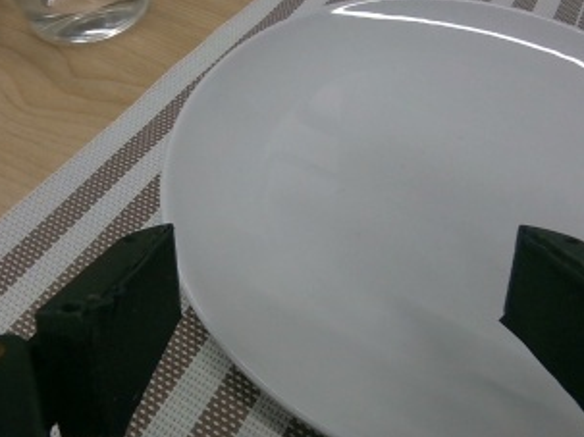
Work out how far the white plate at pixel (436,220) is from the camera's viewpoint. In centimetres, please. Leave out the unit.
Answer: 14.6
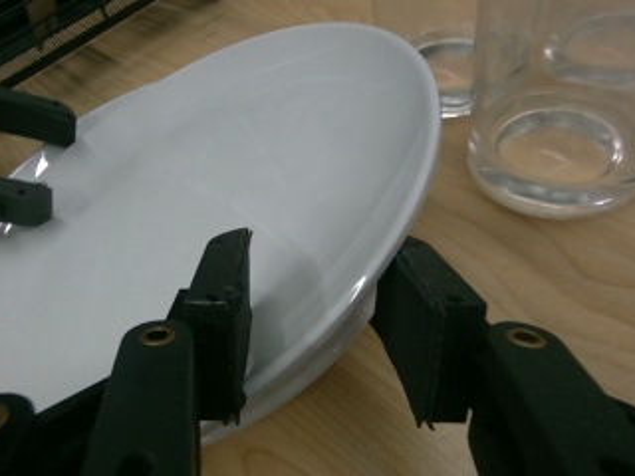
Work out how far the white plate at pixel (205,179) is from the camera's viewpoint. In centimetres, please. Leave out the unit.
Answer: 19.5
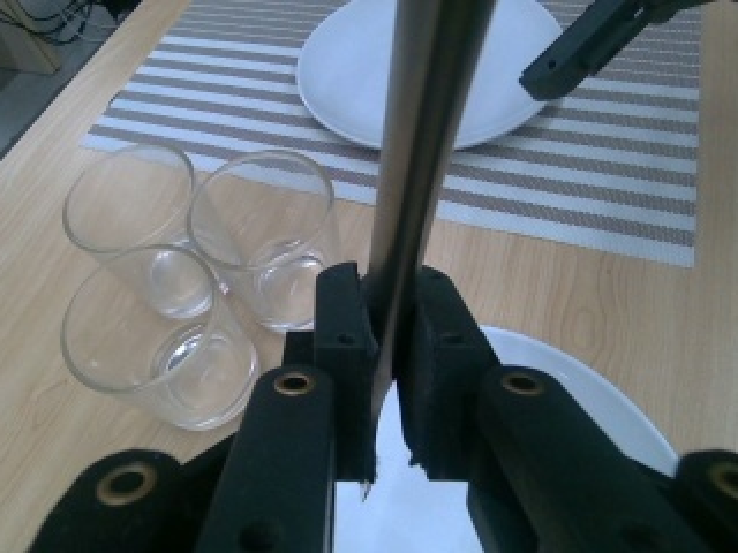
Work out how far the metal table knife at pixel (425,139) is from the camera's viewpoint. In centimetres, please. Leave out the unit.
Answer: 6.5
